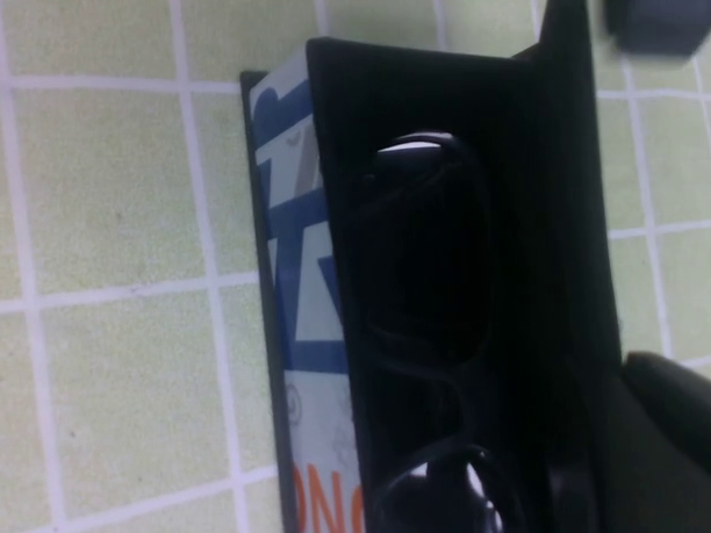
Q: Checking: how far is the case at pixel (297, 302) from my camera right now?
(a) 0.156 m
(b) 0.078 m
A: a
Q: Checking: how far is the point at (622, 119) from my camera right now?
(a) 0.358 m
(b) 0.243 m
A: b
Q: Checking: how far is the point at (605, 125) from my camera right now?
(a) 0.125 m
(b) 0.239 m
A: b
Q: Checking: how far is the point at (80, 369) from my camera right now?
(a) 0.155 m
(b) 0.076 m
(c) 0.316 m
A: a
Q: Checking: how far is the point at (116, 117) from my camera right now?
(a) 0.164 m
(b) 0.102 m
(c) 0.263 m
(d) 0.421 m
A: a
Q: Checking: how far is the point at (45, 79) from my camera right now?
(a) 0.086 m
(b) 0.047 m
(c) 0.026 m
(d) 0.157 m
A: d
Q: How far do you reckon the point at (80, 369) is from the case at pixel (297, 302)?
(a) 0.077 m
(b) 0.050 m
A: b
